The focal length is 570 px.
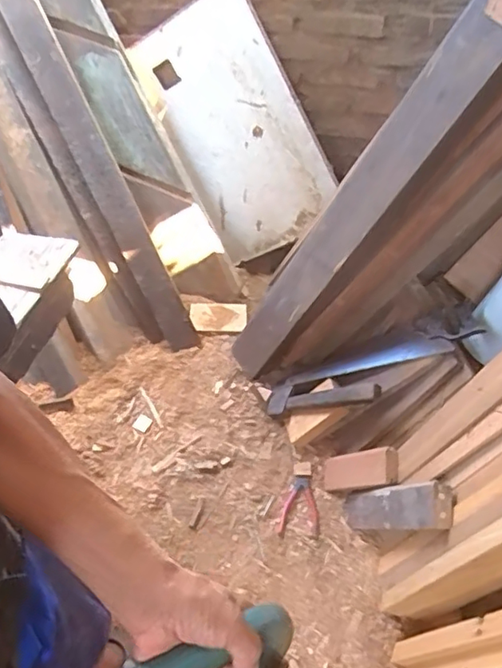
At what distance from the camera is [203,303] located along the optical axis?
159.4 centimetres

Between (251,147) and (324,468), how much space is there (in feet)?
2.744

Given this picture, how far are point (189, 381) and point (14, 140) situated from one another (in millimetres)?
713

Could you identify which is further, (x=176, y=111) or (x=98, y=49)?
(x=176, y=111)

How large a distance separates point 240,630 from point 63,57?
129.1cm

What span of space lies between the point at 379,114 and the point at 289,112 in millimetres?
244

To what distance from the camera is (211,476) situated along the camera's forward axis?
136.1cm

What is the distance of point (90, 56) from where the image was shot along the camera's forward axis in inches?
52.67

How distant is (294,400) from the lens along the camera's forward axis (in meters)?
1.380

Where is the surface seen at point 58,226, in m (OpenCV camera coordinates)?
(-0.462, -0.258, 1.369)

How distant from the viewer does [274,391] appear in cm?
143.9

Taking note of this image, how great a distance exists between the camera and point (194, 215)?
150.3 centimetres

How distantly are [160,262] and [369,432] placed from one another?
0.686 m

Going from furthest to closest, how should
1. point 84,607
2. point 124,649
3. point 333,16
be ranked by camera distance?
point 333,16
point 124,649
point 84,607

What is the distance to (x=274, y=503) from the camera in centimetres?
131.7

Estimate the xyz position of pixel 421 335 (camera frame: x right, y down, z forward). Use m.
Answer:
(0.373, 0.004, 1.252)

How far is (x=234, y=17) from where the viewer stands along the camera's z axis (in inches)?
51.52

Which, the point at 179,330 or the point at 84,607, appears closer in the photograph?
the point at 84,607

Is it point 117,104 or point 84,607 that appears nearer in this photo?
point 84,607

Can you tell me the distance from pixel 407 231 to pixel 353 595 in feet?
2.534

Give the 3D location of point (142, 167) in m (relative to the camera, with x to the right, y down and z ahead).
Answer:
(-0.275, -0.419, 1.450)

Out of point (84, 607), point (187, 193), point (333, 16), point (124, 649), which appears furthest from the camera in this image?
point (187, 193)

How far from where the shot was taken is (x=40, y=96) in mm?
1305
